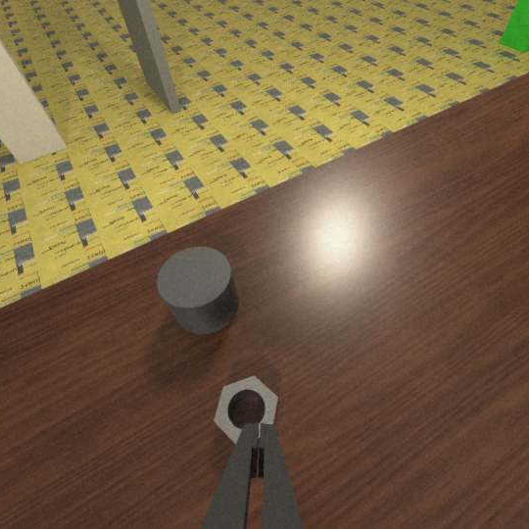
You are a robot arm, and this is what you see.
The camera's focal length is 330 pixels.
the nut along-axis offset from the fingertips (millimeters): 55
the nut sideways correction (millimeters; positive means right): -15
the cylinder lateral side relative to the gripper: left
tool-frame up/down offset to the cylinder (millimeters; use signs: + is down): -54
